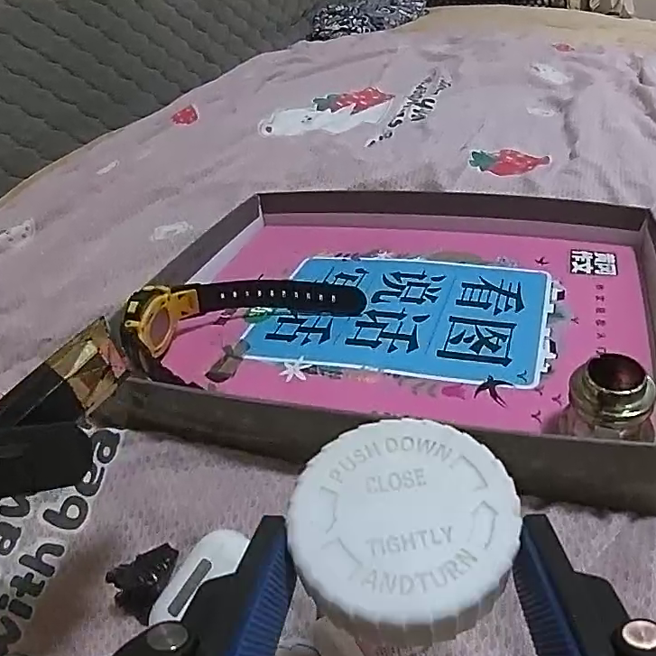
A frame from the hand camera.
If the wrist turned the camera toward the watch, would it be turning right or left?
left
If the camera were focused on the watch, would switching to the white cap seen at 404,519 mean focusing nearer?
yes
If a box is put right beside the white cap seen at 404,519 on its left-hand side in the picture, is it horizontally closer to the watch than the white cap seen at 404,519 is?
yes
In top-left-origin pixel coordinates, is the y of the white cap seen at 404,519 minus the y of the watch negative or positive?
positive
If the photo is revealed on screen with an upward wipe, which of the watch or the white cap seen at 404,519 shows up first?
the white cap
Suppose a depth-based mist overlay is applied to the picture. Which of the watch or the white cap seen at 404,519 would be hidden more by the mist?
the watch
